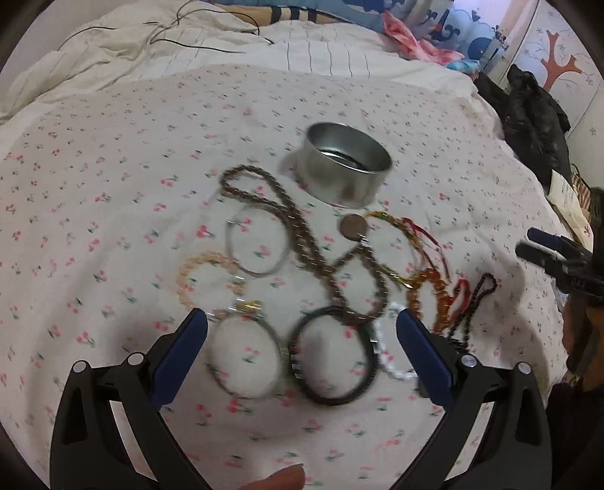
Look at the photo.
Q1. From this vantage point, how far off is the spot at pixel (385, 176) (meters)? Round it.
A1. 0.19

Q2. Estimate, in the real 3D scene, the distance from the spot at pixel (438, 337) to the spot at pixel (449, 181). In meters, please. Round it.
A2. 0.28

Q3. I'd like the distance from the camera to the spot at pixel (438, 337). In meters, please. Round it.
A3. 0.08

